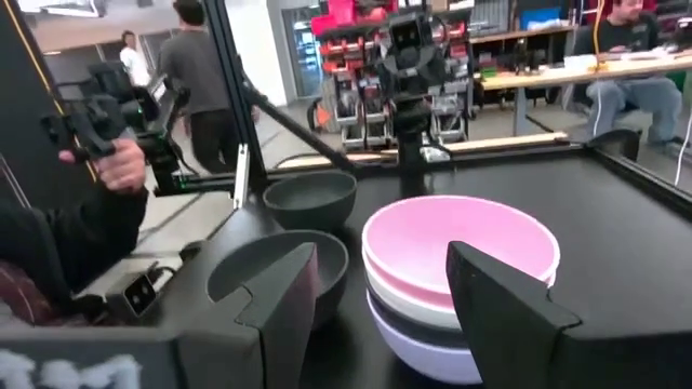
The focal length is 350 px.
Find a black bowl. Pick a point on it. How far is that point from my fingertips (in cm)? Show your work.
Where the fingertips would meet: pixel (382, 257), depth: about 10.9 cm
Black bowl: pixel (314, 209), depth: about 49.0 cm
Forward = object depth - fingertip depth = 49.0 - 10.9 = 38.1 cm
Right of the fingertips: about -5.8 cm
Down from the fingertips: about -0.2 cm
Total distance = sqrt(forward^2 + right^2 + down^2) = sqrt(38.1^2 + (-5.8)^2 + (-0.2)^2) = 38.5 cm
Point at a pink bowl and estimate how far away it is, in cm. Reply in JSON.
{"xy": [412, 228], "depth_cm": 34.3}
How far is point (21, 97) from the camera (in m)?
1.97
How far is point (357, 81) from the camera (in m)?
2.33
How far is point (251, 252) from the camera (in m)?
0.41
